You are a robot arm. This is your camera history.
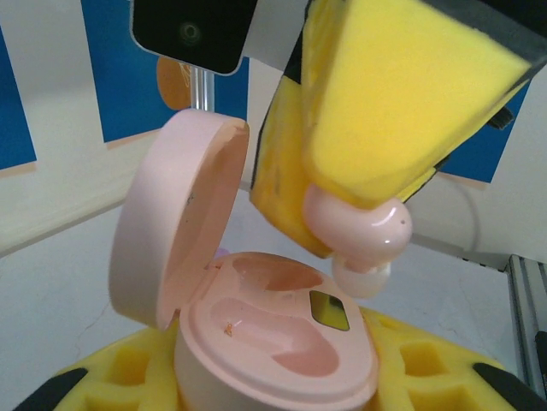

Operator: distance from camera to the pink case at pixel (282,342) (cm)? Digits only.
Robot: 6.3
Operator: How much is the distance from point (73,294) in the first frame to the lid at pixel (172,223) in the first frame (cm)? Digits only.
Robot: 50.0
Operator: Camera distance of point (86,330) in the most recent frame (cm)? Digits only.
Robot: 40.7
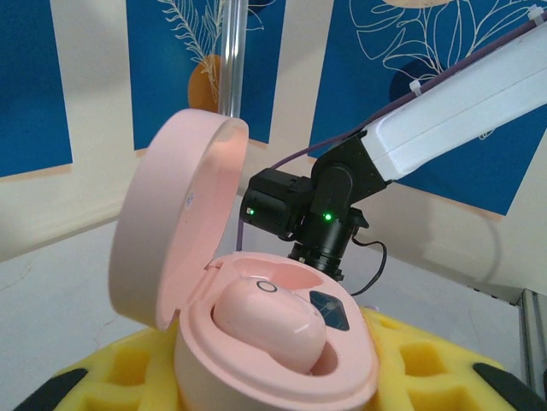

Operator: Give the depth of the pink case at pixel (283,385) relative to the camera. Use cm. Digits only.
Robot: 5.7
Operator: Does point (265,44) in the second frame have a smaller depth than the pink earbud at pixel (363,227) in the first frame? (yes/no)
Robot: No
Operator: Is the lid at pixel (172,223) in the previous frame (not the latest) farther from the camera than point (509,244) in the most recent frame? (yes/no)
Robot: No
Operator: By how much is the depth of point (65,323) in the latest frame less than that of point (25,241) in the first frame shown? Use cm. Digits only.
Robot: 13.2
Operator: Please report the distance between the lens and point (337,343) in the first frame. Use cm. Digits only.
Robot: 6.4
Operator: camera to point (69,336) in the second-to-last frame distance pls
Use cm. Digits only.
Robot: 39.8
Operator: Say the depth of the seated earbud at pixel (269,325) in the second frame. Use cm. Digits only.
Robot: 6.6
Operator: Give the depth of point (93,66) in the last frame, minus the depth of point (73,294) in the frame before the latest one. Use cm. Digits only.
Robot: 10.7
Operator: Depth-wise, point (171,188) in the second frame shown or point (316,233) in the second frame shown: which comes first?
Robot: point (171,188) in the second frame shown
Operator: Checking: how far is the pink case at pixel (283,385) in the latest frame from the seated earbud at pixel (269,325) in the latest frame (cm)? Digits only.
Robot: 1.1
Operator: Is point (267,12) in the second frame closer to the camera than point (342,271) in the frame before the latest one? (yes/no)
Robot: No
